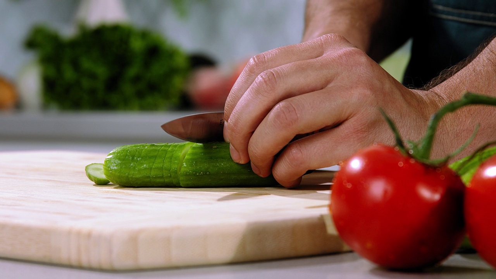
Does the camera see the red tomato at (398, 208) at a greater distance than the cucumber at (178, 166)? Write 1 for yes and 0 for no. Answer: 0
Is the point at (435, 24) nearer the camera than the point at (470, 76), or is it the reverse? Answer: point at (470, 76)
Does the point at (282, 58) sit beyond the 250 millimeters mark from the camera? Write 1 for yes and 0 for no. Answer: 1
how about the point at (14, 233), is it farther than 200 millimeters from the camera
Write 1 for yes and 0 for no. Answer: 1
